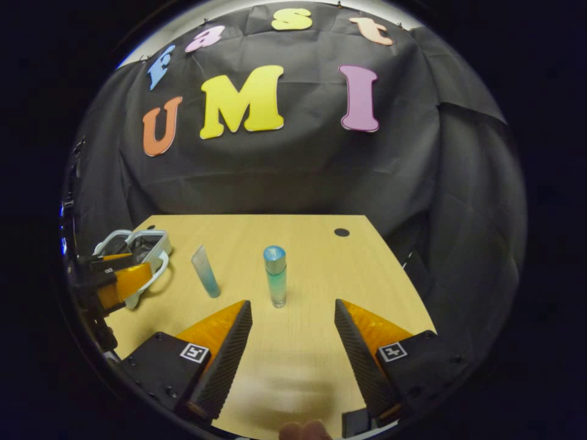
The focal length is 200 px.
Camera-to-point (x=221, y=114) range?
=> 63.5 centimetres from the camera.
Judge whether point (x=400, y=140) lies more than 160 centimetres away from the camera.
=> nope
How much farther away does point (x=295, y=212) sit than point (x=337, y=153)?
=> By about 11.9 centimetres.
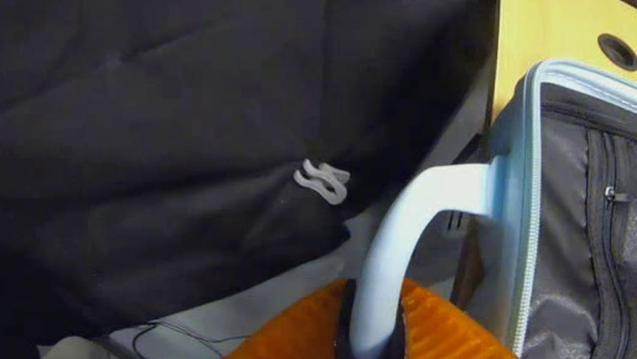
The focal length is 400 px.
Camera-to-point (x=102, y=90) range?
=> 36.6 centimetres from the camera.
Judge whether point (x=432, y=307) lies more than 9 centimetres away from the camera.
=> yep
How much farther away does point (x=243, y=250) sit than point (x=342, y=67)?
=> By about 24.0 centimetres.
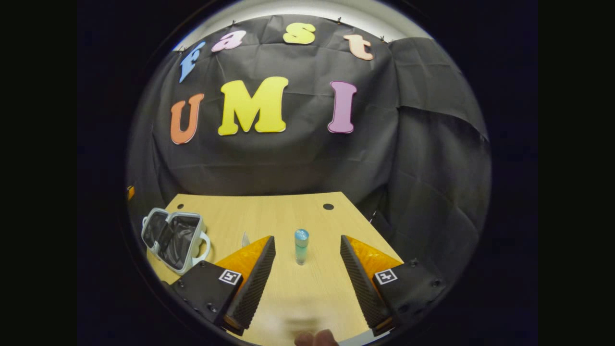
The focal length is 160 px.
Camera-to-point (x=301, y=297) range?
=> 30.4 centimetres from the camera.
Judge whether point (x=262, y=233) lies more than 70 centimetres away from the camera.
=> nope
How much farther away does point (x=321, y=199) sit than point (x=322, y=220)?
=> By about 15.8 centimetres.
